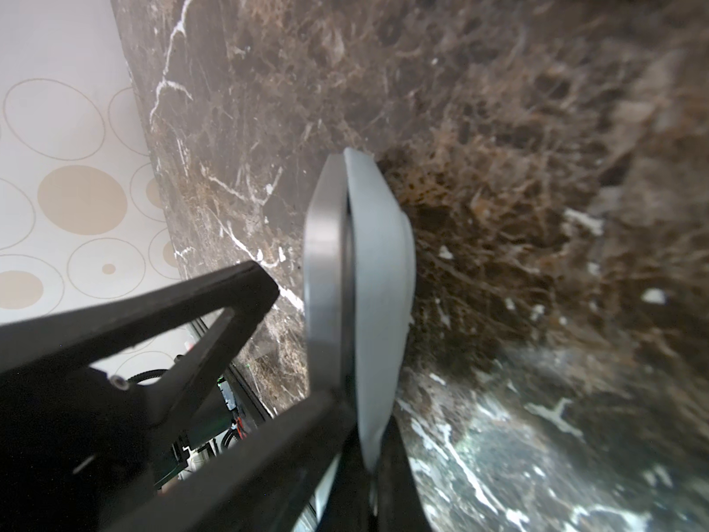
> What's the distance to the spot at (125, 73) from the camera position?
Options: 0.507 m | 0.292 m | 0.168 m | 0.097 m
0.507 m
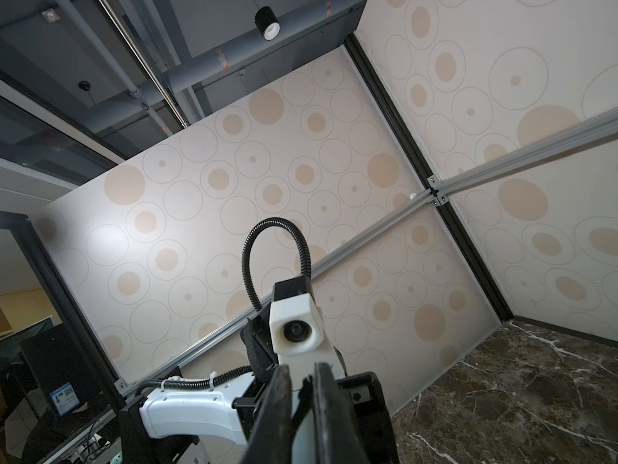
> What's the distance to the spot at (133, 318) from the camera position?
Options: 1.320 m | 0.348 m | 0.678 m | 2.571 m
0.678 m
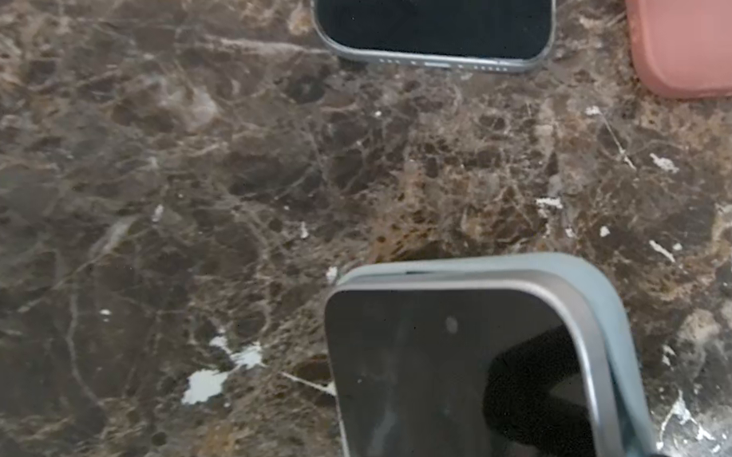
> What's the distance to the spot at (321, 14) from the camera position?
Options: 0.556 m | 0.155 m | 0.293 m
0.155 m
